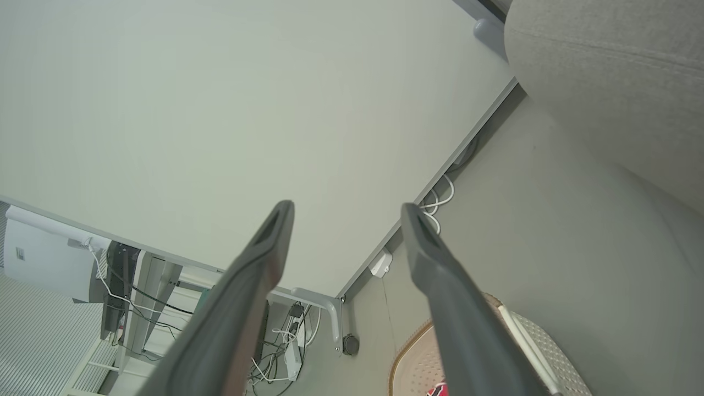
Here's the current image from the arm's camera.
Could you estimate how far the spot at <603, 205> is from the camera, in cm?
43.9 centimetres
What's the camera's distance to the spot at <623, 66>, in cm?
18.4 centimetres
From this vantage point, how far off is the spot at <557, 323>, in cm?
43.1 centimetres
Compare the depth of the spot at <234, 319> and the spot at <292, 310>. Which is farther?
the spot at <292, 310>
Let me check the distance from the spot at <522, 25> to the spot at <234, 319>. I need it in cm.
39.3 centimetres
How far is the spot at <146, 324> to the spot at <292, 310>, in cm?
65.2 centimetres
